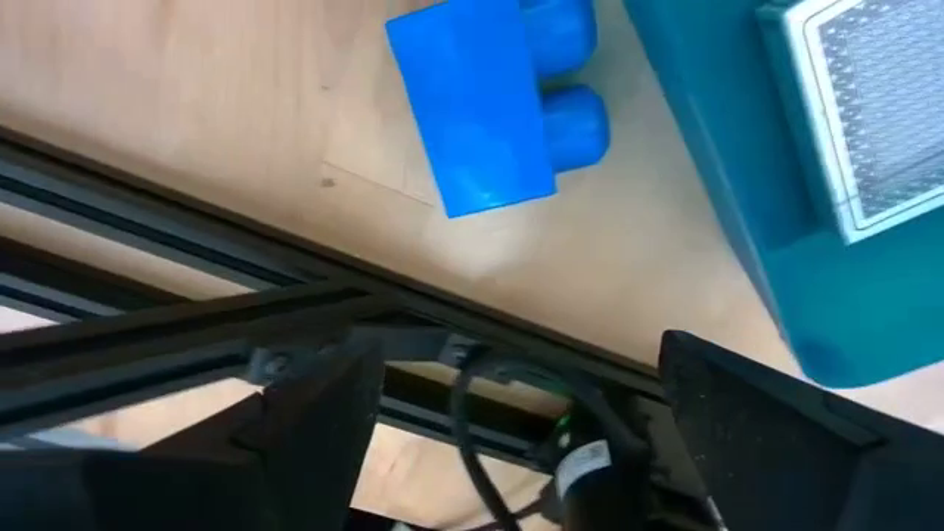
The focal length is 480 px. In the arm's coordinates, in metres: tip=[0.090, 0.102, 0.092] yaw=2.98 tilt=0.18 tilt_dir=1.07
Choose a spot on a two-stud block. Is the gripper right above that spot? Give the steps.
Two-stud block: at (494, 103)
Going straight down, the gripper lands at: (515, 190)
Offset right in the picture ≈ -0.008 m
Offset up in the picture ≈ 0.039 m
Picture right, in the arm's axes = (cos(yaw), sin(yaw)) = (cos(2.98), sin(2.98)) = (-0.987, 0.161)
Picture up, in the arm's axes = (-sin(yaw), cos(yaw)) = (-0.161, -0.987)
Move = offset right × picture right + offset up × picture up = -0.008 × (-0.987, 0.161) + 0.039 × (-0.161, -0.987) = (0.002, -0.040) m
Goal = tip + move = (0.090, 0.102) + (0.002, -0.040) = (0.092, 0.062) m
Distance to move = √(0.002² + (-0.040)²) = 0.040 m
Lined up (within 0.02 m)? 0.040 ≥ 0.02, so no
